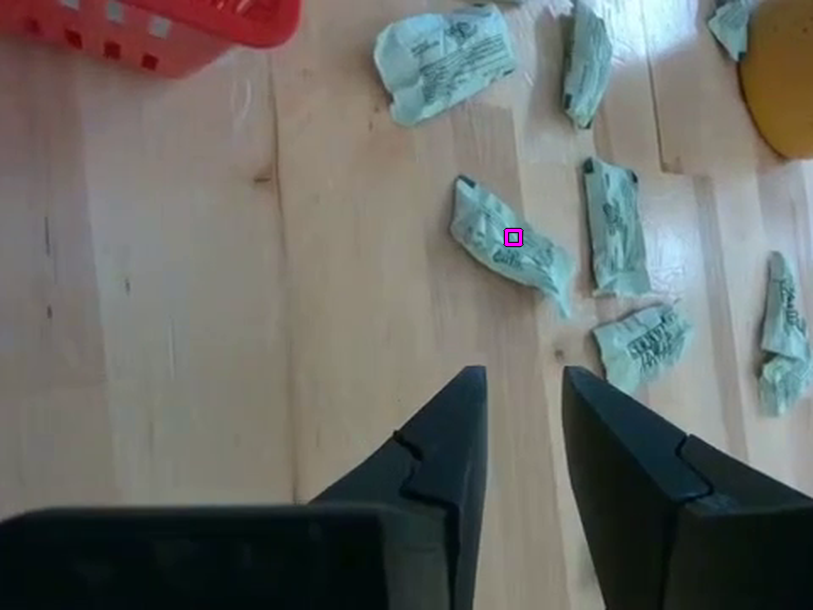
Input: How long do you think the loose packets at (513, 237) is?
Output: 0.056 metres.
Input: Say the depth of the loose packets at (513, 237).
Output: 0.194 metres.
